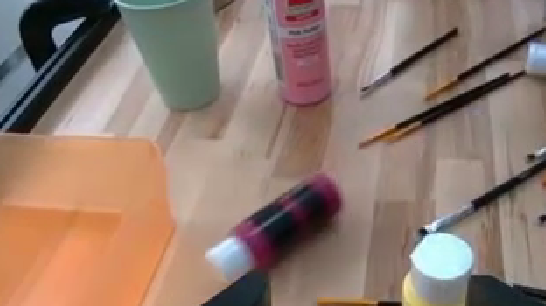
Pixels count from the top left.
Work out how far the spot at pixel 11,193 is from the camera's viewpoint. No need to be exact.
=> 45 centimeters
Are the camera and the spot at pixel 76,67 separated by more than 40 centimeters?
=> yes
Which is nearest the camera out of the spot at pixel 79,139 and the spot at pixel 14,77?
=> the spot at pixel 79,139
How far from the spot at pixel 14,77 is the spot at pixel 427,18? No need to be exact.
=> 216 centimeters
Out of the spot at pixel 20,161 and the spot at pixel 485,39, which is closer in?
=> the spot at pixel 20,161
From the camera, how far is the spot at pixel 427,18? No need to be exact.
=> 61 centimeters
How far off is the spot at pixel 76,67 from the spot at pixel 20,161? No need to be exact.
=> 21 centimeters
